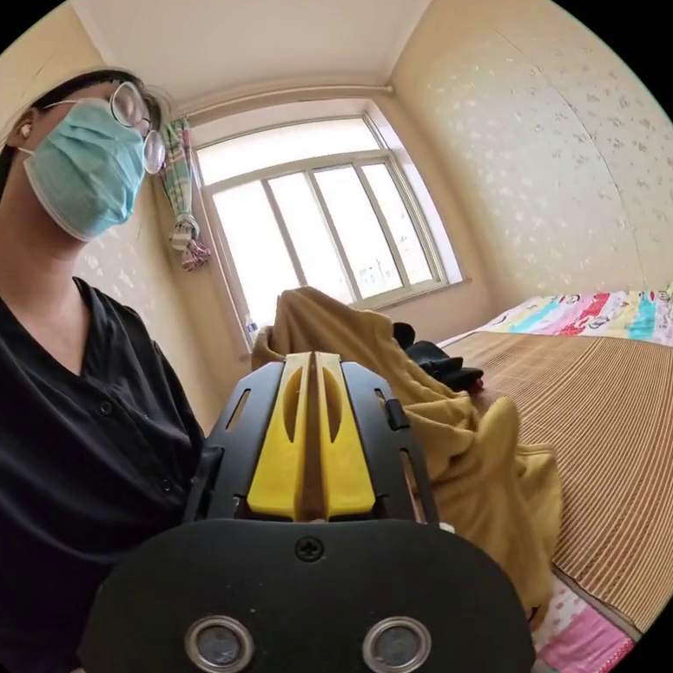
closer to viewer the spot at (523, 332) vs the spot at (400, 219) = the spot at (523, 332)
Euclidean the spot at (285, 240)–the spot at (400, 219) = 3.8 feet
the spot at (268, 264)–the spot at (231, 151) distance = 4.5 feet
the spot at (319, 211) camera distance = 7.1 feet
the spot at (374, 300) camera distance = 7.1 feet
